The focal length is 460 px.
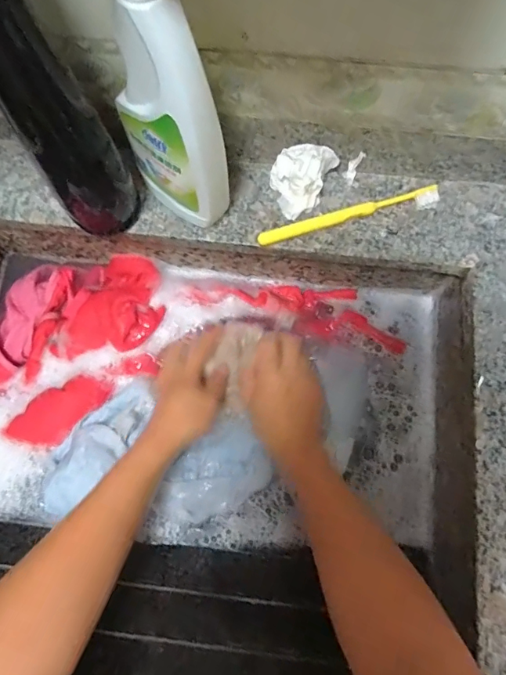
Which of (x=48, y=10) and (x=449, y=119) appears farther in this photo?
(x=449, y=119)

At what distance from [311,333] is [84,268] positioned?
0.276 m

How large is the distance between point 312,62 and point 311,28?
0.022 meters

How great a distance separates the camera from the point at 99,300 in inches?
19.38

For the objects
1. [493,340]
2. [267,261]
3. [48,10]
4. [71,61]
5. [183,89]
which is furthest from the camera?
[267,261]

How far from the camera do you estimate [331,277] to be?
1.650ft

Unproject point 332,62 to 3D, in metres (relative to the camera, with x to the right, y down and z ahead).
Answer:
(0.059, -0.205, 0.341)

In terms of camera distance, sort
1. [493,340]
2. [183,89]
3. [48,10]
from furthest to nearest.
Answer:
[493,340] → [48,10] → [183,89]

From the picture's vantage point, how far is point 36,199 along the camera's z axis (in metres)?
0.445

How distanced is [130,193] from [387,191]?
0.244m

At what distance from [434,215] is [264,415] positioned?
0.832 ft

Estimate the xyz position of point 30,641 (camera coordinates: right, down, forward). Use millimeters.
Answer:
(-138, 188, 283)

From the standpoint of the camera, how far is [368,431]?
482 millimetres

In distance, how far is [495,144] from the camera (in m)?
0.394

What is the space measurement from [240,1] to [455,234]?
27.0 centimetres

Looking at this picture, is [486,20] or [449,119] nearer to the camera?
[486,20]

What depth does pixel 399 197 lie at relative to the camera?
440 millimetres

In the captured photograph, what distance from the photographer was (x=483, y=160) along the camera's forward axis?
0.416 meters

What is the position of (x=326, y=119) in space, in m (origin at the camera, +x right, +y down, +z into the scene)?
(0.063, -0.186, 0.390)

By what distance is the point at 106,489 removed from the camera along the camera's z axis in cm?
35.8

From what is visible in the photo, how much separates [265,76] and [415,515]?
427mm

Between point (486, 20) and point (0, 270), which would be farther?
point (0, 270)

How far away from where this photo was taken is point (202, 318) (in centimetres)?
50.6
